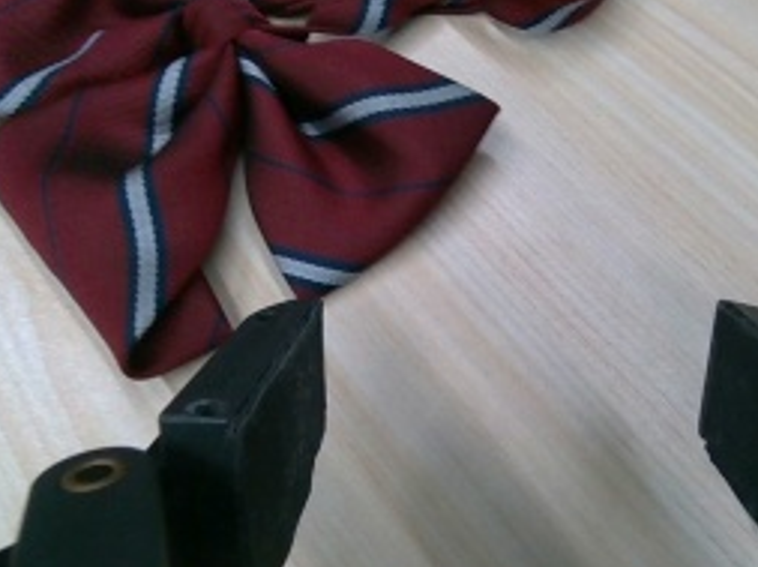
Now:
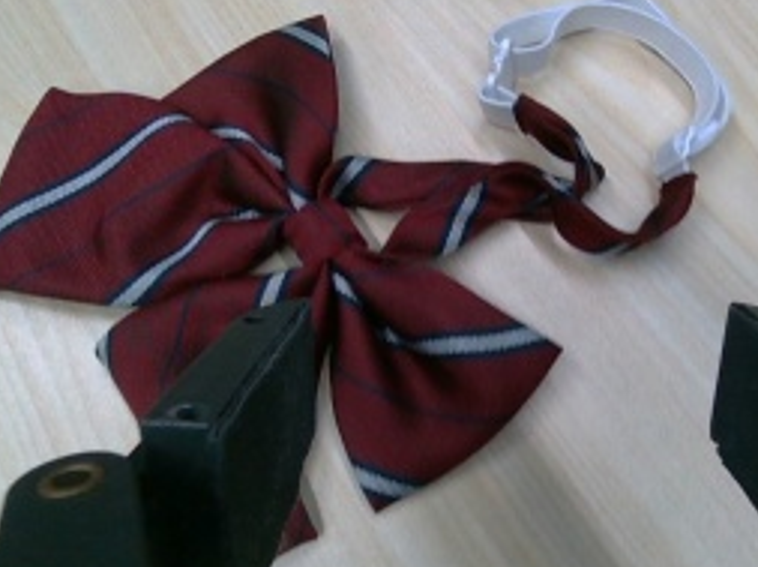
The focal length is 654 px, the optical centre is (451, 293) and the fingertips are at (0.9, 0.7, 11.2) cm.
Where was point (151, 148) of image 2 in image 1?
out of view
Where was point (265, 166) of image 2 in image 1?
out of view
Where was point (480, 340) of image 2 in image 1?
[407, 98]
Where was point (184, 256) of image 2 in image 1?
[70, 61]
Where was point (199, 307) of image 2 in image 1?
[88, 109]
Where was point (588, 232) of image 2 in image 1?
[521, 2]
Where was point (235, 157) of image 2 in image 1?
out of view
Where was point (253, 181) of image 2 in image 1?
out of view
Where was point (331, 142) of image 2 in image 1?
out of view
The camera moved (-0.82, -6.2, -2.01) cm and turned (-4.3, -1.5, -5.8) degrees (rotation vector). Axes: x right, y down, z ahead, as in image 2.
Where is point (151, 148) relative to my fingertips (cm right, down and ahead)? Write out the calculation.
Match in image 1: out of view, so can't triangulate
Depth ~ 16.9 cm
Right of the camera = (x - centre x) * depth / focal length = (151 - 451) * 16.9 / 654 = -7.8 cm
Down from the camera = (y - centre y) * depth / focal length = (148 - 293) * 16.9 / 654 = -3.7 cm
Offset = (right, down, depth) - fingertips = (-7.8, -3.7, 16.9) - (0.9, 0.7, 11.2) = (-8.7, -4.4, 5.7) cm
Between the fingers? no
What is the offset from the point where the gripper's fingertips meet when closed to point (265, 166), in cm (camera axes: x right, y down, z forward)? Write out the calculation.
Match in image 1: out of view, so can't triangulate
Depth ~ 16.8 cm
Right of the camera = (x - centre x) * depth / focal length = (265 - 451) * 16.8 / 654 = -4.8 cm
Down from the camera = (y - centre y) * depth / focal length = (166 - 293) * 16.8 / 654 = -3.3 cm
Offset = (right, down, depth) - fingertips = (-4.8, -3.3, 16.8) - (0.9, 0.7, 11.2) = (-5.7, -4.0, 5.6) cm
Between the fingers? no
